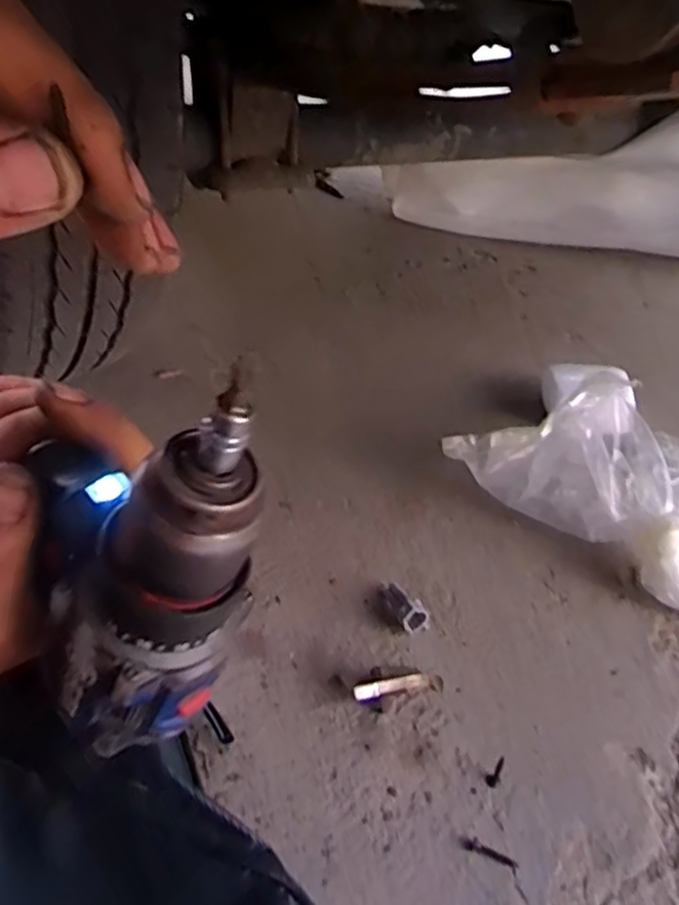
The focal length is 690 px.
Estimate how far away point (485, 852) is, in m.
0.366
